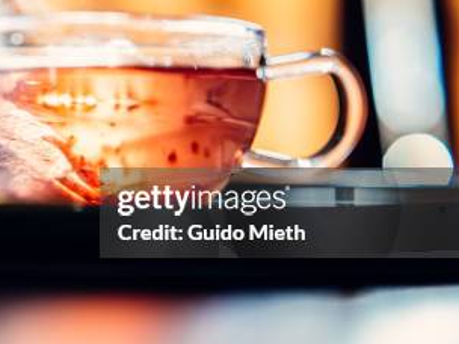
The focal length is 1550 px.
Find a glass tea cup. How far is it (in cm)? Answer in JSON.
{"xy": [98, 98], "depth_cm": 35.5}
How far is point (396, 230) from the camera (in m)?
0.35
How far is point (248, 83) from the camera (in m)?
0.37
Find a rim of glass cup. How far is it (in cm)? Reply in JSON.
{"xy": [76, 20], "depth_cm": 37.7}
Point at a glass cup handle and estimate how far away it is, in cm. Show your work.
Position in the image: (345, 116)
Opposite edges: (304, 166), (332, 50)
Size in pixels = √((332 - 304)² + (166 - 50)²) = 119 px
Actual size ≈ 3.0 cm
Depth = focal length · actual size / size in pixels = 1550 · 3.0 / 119 = 39.1 cm
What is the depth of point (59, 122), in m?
0.36
